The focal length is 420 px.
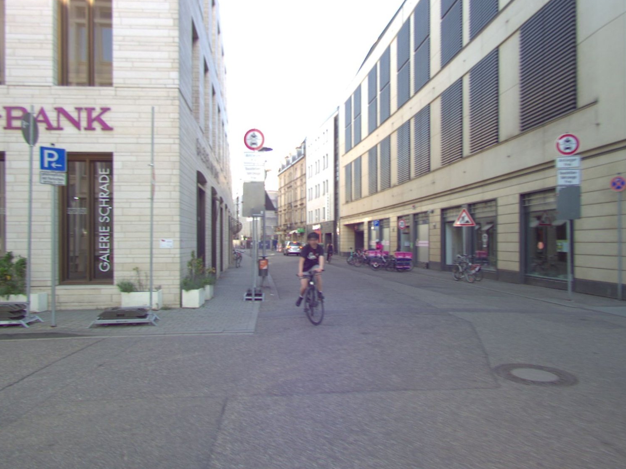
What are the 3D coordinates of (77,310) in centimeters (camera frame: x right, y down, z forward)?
(-535, 167, 926)

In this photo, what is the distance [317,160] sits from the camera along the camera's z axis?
57.6 metres

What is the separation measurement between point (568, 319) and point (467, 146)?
14348mm

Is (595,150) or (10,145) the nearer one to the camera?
(10,145)

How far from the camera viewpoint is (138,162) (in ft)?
31.1

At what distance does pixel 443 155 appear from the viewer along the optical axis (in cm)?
2398

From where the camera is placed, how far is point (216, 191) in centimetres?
1785

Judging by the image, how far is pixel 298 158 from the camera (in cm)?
7003

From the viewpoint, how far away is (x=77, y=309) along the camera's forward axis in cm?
930

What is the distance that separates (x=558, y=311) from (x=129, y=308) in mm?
9635

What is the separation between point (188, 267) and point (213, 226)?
786cm

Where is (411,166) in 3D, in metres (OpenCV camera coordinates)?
(6.63, -4.46, 28.74)

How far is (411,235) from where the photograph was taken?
3076cm

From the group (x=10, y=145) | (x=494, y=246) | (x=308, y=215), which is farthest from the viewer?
(x=308, y=215)

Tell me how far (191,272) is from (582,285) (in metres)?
11.9

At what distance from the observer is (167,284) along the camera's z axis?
9.47 metres

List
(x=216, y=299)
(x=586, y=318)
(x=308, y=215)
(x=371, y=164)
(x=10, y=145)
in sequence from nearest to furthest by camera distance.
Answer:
1. (x=586, y=318)
2. (x=10, y=145)
3. (x=216, y=299)
4. (x=371, y=164)
5. (x=308, y=215)

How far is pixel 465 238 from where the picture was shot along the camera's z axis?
23424 millimetres

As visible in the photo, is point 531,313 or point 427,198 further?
point 427,198

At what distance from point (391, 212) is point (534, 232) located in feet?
53.3

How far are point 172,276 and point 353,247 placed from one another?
38512mm

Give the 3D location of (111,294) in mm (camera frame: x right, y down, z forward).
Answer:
(-4613, 1336, 9362)

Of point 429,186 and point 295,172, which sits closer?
point 429,186
